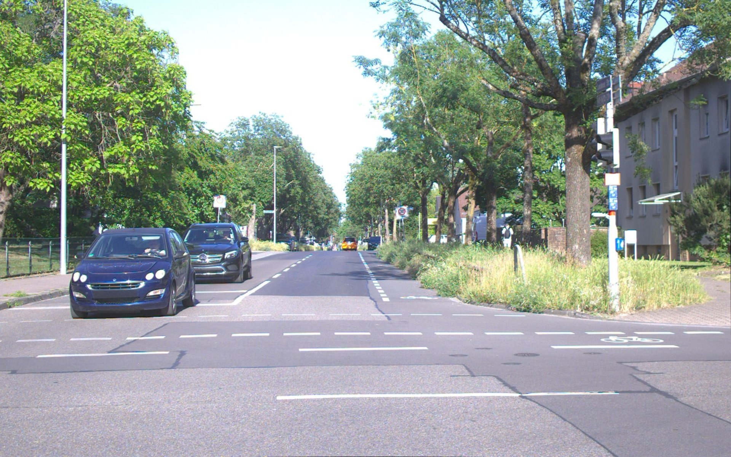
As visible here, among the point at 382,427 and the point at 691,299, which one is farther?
the point at 691,299

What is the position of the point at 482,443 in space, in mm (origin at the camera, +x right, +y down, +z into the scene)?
(830, 1505, 9024)

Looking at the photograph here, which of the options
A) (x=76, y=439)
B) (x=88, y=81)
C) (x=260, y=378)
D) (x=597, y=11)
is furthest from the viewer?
(x=88, y=81)

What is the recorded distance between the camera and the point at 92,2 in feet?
141

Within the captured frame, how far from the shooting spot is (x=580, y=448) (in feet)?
28.7

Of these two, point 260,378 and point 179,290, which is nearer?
point 260,378

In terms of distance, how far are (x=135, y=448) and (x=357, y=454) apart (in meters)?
1.49

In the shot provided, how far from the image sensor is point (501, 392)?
1157 centimetres

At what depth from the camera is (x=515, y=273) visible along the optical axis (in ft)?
80.5

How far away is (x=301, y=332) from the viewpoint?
17467mm

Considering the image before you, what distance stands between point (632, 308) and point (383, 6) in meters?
8.66

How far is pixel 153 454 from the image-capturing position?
8540 millimetres

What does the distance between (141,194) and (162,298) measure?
113 feet

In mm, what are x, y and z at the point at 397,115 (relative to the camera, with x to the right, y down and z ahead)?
(1656, -5147, 62537)

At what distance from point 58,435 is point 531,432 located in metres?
3.37

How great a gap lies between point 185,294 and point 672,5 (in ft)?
33.4

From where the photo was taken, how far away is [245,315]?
20.8 m

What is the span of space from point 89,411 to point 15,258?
2506cm

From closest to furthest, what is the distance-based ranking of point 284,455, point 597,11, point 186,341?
point 284,455, point 186,341, point 597,11

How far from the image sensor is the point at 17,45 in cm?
3931

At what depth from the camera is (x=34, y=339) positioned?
17.2 meters

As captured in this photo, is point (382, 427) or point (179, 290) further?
point (179, 290)

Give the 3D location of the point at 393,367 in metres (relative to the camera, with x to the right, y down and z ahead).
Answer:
(0.31, 1.45, 13.23)
